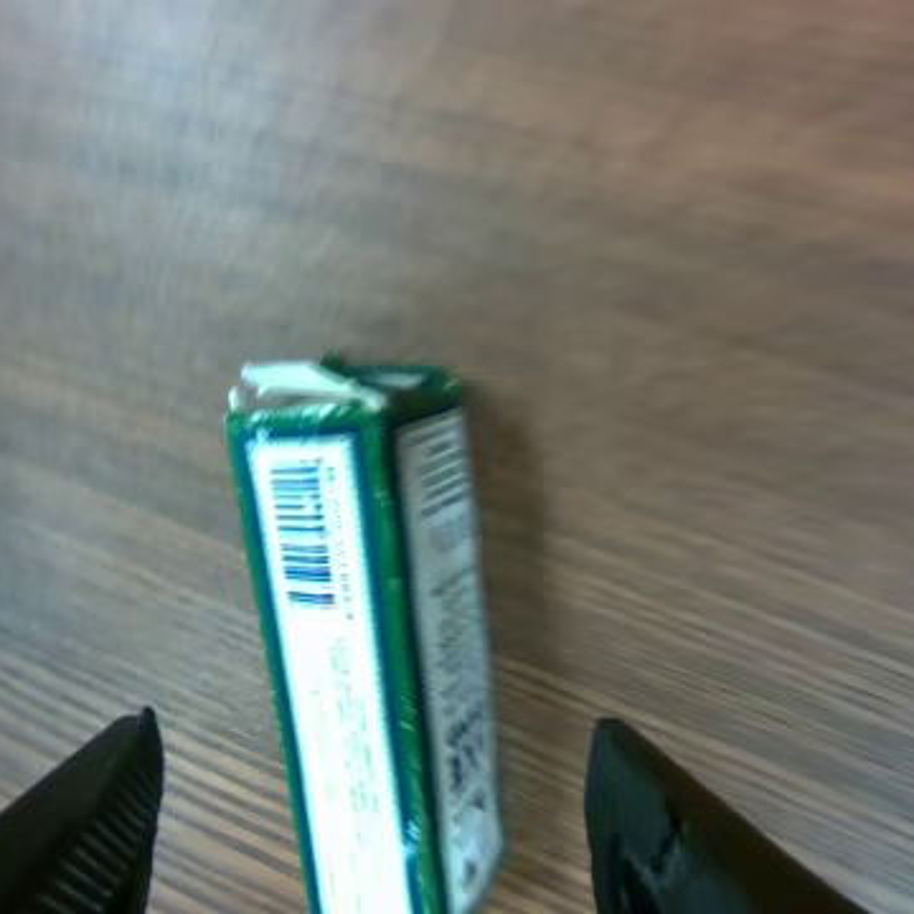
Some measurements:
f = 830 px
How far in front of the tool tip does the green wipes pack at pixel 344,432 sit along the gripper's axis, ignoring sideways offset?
1.5 inches in the pointing direction.
